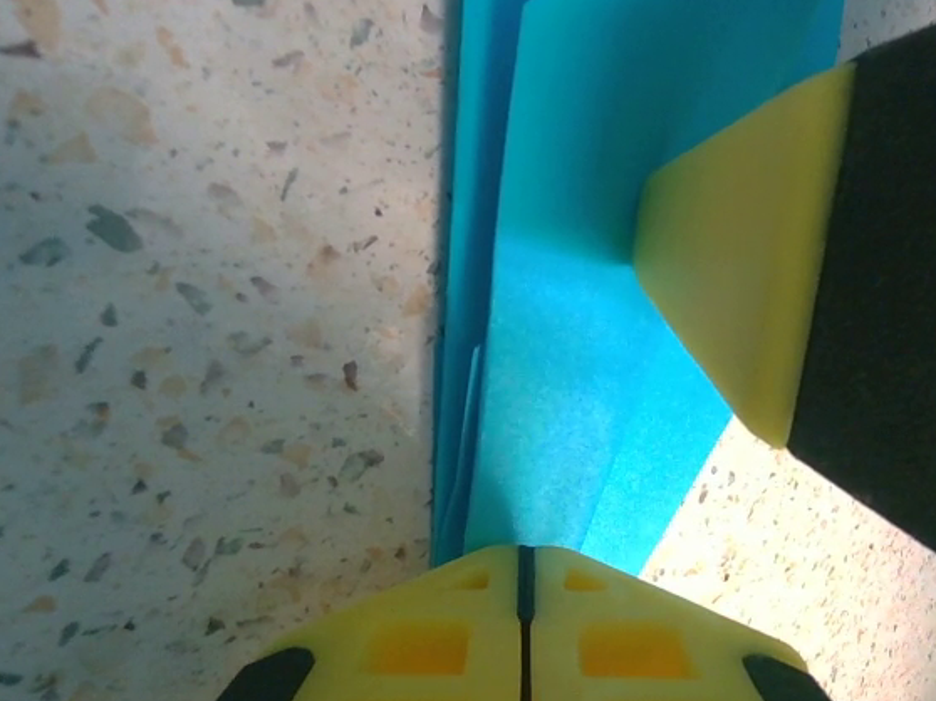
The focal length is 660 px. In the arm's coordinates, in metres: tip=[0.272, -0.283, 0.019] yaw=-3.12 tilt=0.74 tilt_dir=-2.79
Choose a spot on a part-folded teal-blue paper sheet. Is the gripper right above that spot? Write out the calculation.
Part-folded teal-blue paper sheet: at (613, 51)
Going straight down, the gripper lands at: (492, 554)
Error right in the image ≈ 0.022 m
Error up in the image ≈ 0.073 m
Image right, in the arm's axes = (cos(yaw), sin(yaw)) = (cos(-3.12), sin(-3.12)) = (-1.000, -0.022)
Image up, in the arm's axes = (-sin(yaw), cos(yaw)) = (0.022, -1.000)
Move = error right · image right + error up · image up = 0.022 · (-1.000, -0.022) + 0.073 · (0.022, -1.000) = (-0.020, -0.073) m
Target = tip + move = (0.272, -0.283) + (-0.020, -0.073) = (0.252, -0.356) m
Distance to move = √((-0.020)² + (-0.073)²) = 0.076 m
Lined up (within 0.02 m)? 0.076 ≥ 0.02, so no
